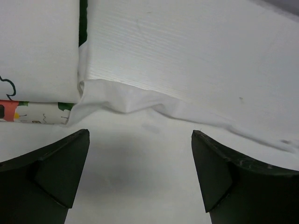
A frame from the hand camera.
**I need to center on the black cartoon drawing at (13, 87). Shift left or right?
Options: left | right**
left

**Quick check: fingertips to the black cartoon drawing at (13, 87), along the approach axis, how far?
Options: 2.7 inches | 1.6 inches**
1.6 inches

